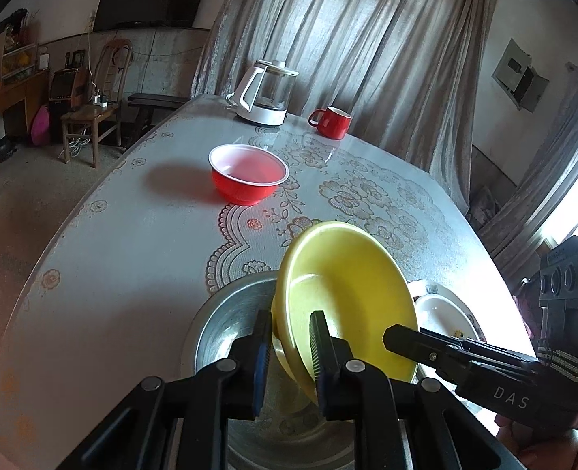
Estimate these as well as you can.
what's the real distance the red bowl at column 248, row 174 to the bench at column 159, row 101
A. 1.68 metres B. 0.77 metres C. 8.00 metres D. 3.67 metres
A
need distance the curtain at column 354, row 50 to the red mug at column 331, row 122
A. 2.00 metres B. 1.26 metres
B
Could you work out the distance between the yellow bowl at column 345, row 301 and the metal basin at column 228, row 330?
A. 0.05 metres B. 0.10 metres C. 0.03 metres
B
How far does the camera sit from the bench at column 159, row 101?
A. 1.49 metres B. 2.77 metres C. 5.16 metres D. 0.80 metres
A
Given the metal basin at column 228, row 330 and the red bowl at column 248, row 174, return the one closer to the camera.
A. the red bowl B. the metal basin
B
